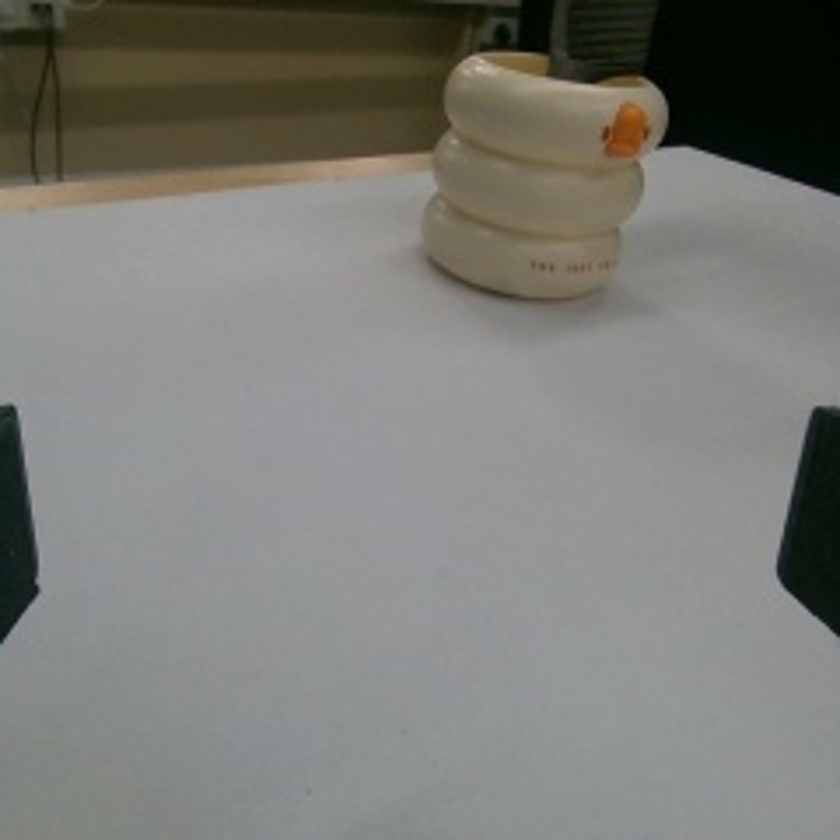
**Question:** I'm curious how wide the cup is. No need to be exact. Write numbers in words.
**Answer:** Ninety-six millimetres

